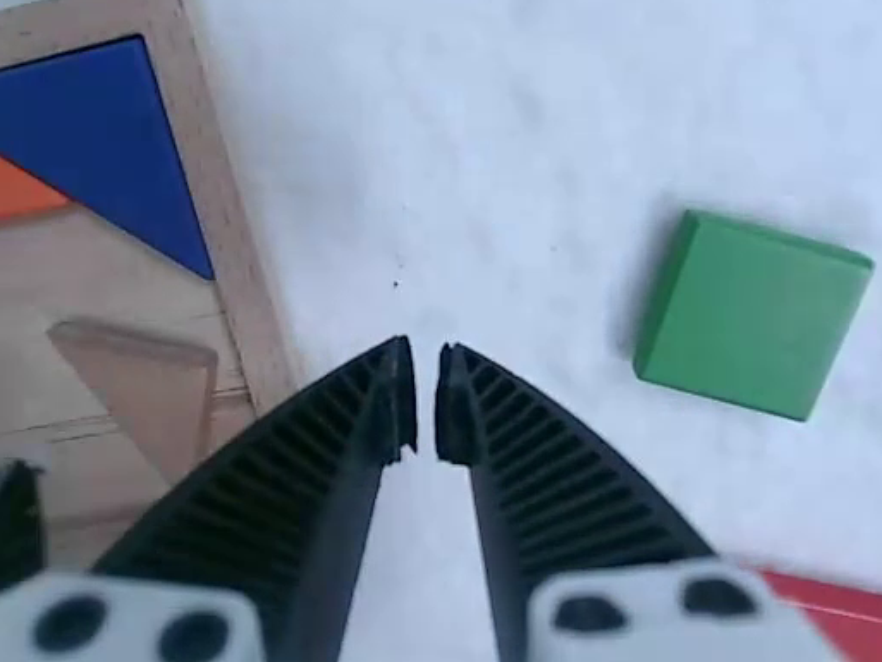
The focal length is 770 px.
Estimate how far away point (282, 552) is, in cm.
8.7
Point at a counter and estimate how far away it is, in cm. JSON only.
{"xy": [575, 12], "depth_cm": 14.5}
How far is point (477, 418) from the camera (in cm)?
11.2
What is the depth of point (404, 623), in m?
0.19
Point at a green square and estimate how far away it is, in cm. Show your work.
Position in the image: (753, 317)
Endpoints: (651, 288), (841, 342)
Size in pixels = sqrt((841 - 651)^2 + (342 - 288)^2) = 198 px
Physical size ≈ 3.7 cm
Depth = focal length * physical size / size in pixels = 770 * 3.7 / 198 = 14.4 cm
